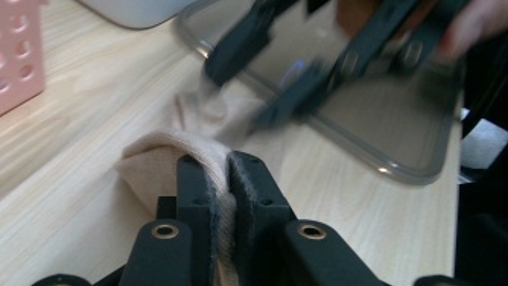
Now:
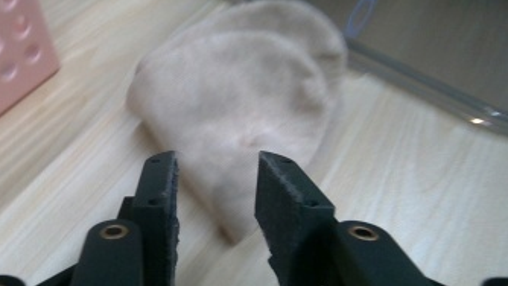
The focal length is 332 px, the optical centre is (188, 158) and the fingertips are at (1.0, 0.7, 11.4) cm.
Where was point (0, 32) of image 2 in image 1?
[5, 52]
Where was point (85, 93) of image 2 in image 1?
[69, 114]
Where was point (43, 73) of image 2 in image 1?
[31, 92]
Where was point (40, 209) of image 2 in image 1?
[21, 215]
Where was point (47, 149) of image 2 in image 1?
[30, 161]
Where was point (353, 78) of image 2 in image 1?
[295, 126]
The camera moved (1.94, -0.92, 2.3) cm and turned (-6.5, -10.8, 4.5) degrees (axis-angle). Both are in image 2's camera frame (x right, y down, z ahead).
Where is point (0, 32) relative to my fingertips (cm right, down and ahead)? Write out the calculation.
In image 1: (5, 52)
Lens distortion: small
Corrected for the turn = (5, 52) rotated by (6.5, 10.8, -4.5) degrees = (66, 32)
Disparity in x = 66 − 0 = 66 px
Pixels from centre = 66 − 188 = -122 px
Depth = (focal length × move right − pixels from centre × move ahead) ÷ disparity = (332 × 1.94 − (-122) × 2.3) ÷ 66 = (644.08 − (-280.6)) ÷ 66 = 924.68 ÷ 66 = 14.0 cm
Right of the camera = (x − centre x) × depth ÷ focal length = (0 − 188) × 14.0 ÷ 332 = -7.9 cm
Down from the camera = (y − centre y) × depth ÷ focal length = (32 − 158) × 14.0 ÷ 332 = -5.3 cm
From the fingertips = (right, down, depth) − fingertips = (-7.9, -5.3, 14.0) − (1.0, 0.7, 11.4) = (-8.9, -6.0, 2.6) cm
Is that point where the fingertips would close? no
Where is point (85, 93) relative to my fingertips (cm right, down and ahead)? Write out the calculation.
In image 1: (69, 114)
Lens distortion: small
Corrected for the turn = (69, 114) rotated by (6.5, 10.8, -4.5) degrees = (130, 85)
Disparity in x = 130 − 85 = 45 px
Pixels from centre = 130 − 188 = -58 px
Depth = (focal length × move right − pixels from centre × move ahead) ÷ disparity = (332 × 1.94 − (-58) × 2.3) ÷ 45 = (644.08 − (-133.4)) ÷ 45 = 777.48 ÷ 45 = 17.3 cm
Right of the camera = (x − centre x) × depth ÷ focal length = (85 − 188) × 17.3 ÷ 332 = -5.4 cm
Down from the camera = (y − centre y) × depth ÷ focal length = (93 − 158) × 17.3 ÷ 332 = -3.4 cm
From the fingertips = (right, down, depth) − fingertips = (-5.4, -3.4, 17.3) − (1.0, 0.7, 11.4) = (-6.4, -4.1, 5.9) cm
Is that point where the fingertips would close? no
